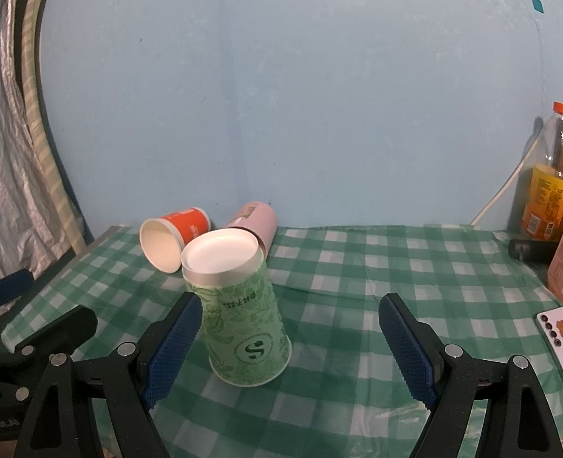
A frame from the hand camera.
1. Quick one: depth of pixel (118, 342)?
approx. 258mm
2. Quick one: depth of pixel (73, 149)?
approx. 486mm
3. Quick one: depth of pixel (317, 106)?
approx. 366mm
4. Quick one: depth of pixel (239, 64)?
approx. 352mm
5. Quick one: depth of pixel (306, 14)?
approx. 293mm
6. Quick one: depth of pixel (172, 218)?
approx. 376mm
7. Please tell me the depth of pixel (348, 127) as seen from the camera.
approx. 373mm
